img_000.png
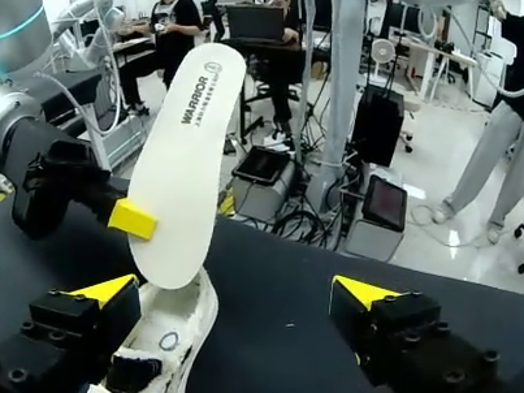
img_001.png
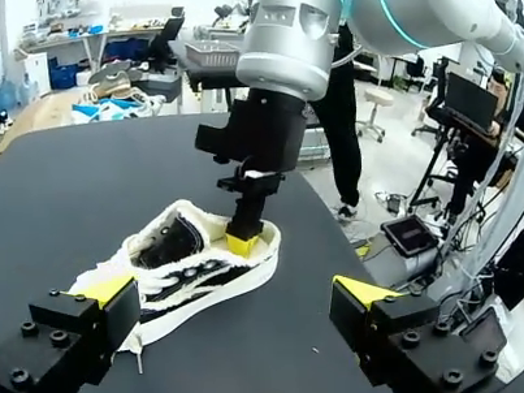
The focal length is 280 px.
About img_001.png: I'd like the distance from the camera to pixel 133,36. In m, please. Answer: 3.296
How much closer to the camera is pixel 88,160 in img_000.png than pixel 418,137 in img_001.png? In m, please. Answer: 2.853
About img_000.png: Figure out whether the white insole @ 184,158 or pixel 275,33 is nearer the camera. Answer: white insole @ 184,158
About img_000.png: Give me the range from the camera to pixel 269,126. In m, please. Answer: 2.187
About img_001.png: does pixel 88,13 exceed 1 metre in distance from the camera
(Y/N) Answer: Y
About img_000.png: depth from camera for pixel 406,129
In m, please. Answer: 2.411
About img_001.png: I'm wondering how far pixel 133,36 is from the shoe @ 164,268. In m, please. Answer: 4.335
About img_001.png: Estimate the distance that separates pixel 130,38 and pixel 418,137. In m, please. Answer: 4.305
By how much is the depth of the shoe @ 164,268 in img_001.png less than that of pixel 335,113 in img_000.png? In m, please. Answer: 0.758
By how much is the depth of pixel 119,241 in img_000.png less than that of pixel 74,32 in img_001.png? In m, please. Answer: 2.605
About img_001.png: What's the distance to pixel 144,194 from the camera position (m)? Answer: 0.418
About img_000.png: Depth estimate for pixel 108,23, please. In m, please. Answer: 1.245
